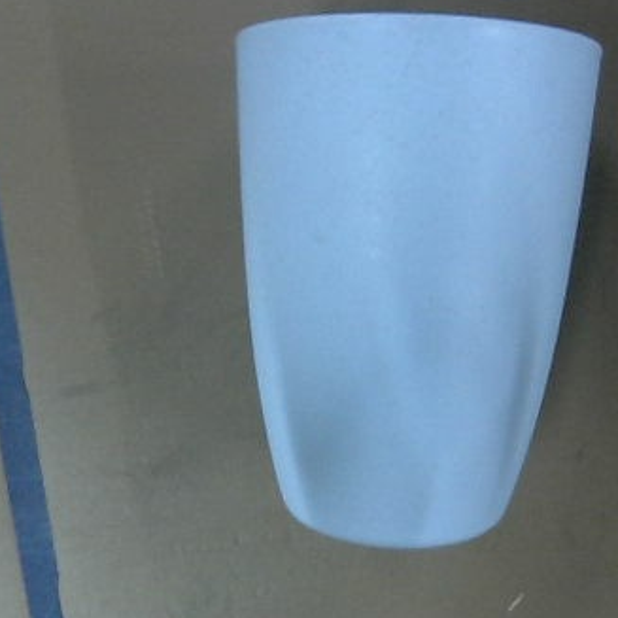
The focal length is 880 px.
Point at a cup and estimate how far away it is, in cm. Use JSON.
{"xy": [412, 144], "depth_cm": 16.1}
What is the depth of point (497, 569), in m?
0.25
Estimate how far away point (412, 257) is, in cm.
16.6
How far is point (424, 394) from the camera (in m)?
0.17
